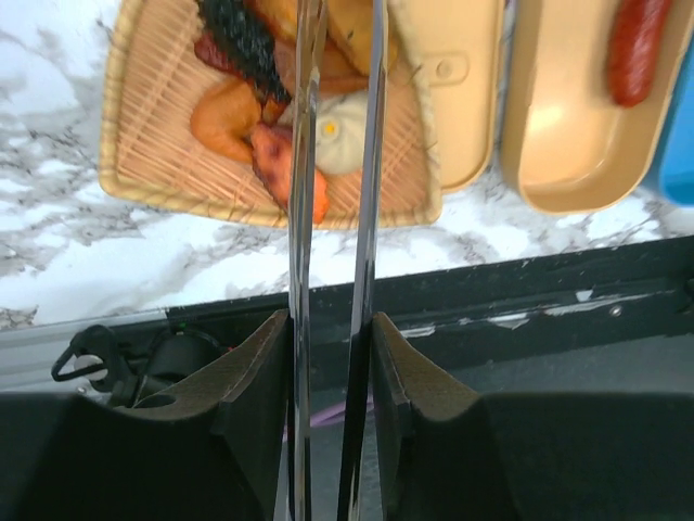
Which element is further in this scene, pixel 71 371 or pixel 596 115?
pixel 71 371

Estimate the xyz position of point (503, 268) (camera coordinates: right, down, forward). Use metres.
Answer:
(0.144, 0.003, 0.398)

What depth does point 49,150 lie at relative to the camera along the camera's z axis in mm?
301

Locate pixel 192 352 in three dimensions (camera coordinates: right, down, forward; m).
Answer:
(-0.134, 0.073, 0.358)

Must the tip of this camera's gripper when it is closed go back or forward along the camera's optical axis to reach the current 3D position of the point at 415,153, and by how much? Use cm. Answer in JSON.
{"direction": "forward", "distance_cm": 13.9}

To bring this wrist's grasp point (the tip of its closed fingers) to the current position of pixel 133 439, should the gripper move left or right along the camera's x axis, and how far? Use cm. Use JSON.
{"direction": "left", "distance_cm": 1.7}

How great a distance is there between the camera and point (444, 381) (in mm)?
85

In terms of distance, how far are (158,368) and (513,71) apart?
346 millimetres

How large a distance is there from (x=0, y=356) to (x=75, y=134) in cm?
23.1

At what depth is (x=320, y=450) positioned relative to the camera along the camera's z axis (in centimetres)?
48.1

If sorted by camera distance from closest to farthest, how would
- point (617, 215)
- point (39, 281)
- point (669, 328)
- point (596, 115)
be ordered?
1. point (596, 115)
2. point (39, 281)
3. point (617, 215)
4. point (669, 328)

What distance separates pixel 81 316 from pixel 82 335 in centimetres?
1.8

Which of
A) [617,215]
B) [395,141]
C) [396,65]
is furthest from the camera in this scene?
[617,215]

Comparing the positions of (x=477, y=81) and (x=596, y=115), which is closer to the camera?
(x=477, y=81)

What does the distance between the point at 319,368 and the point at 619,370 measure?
0.346 m

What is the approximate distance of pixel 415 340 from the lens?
1.393 ft

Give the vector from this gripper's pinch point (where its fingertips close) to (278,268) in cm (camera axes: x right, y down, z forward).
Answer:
(-5.6, -1.6, 22.2)

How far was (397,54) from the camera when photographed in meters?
0.261

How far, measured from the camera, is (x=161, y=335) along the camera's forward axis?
0.372 metres

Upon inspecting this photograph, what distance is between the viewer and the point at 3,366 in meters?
0.388

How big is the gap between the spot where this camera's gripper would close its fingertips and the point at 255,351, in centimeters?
4.8

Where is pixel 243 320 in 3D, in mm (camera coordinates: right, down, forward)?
(-98, 50, 389)

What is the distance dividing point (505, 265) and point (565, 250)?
0.189 feet

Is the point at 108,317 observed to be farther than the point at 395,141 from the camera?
Yes

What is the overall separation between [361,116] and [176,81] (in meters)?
0.124

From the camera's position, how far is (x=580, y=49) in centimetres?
30.3

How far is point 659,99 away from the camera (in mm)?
293
